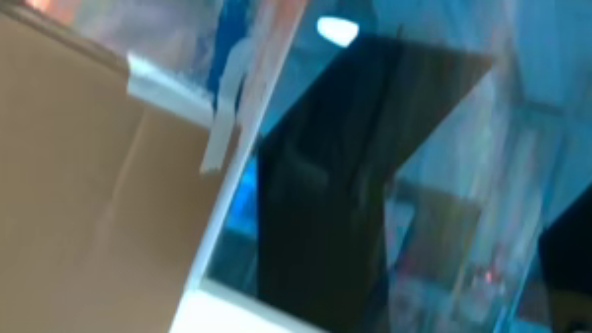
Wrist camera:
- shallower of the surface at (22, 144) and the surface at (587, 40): The surface at (22, 144).
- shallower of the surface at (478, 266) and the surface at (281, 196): The surface at (478, 266).
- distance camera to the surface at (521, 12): 0.881 m.
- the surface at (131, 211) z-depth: 0.774 m.
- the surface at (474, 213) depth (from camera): 0.846 m.
